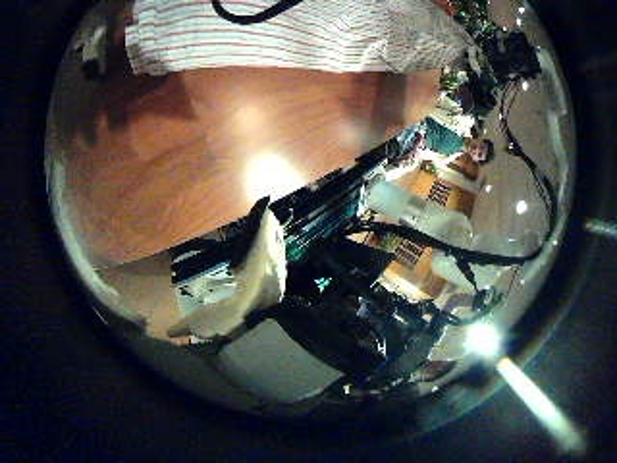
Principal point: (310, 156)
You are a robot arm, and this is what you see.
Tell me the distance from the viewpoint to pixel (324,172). 0.165 m
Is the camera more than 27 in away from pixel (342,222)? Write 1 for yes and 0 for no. 0
